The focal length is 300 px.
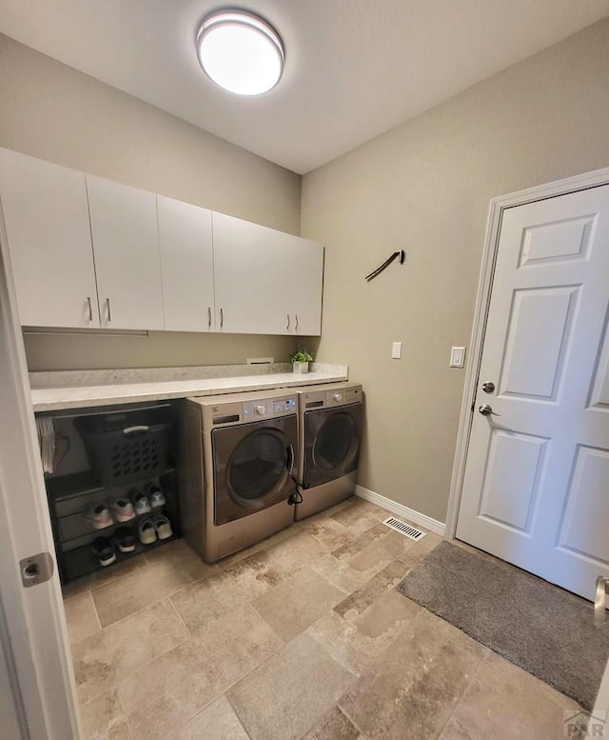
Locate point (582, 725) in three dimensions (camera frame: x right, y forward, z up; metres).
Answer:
(0.96, 1.03, -1.22)

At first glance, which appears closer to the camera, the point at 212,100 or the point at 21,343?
the point at 21,343

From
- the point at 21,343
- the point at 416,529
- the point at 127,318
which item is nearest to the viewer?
the point at 21,343

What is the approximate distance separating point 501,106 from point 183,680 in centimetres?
303

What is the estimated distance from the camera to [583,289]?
1.43m

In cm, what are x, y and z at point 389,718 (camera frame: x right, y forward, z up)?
(30, 104, -121)

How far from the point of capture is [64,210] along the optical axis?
148 cm

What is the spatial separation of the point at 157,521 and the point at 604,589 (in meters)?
2.09

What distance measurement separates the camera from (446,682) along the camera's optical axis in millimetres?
1150

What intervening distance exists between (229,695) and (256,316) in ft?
6.52

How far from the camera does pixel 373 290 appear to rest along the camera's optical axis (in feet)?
7.36

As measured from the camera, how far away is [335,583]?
159cm

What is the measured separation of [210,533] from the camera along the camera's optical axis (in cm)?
165

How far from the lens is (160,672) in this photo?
1153 mm

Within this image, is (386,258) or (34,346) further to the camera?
(386,258)

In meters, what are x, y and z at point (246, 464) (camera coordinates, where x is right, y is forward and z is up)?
(-0.34, 1.75, -0.55)

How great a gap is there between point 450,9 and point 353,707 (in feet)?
9.22

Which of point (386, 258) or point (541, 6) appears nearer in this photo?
point (541, 6)

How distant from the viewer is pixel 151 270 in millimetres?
1778

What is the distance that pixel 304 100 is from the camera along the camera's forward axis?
181 cm

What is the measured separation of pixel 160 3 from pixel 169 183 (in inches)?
33.5

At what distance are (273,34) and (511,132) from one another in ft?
4.23

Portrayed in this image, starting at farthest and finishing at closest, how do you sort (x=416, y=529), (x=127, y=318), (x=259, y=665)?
(x=416, y=529) → (x=127, y=318) → (x=259, y=665)
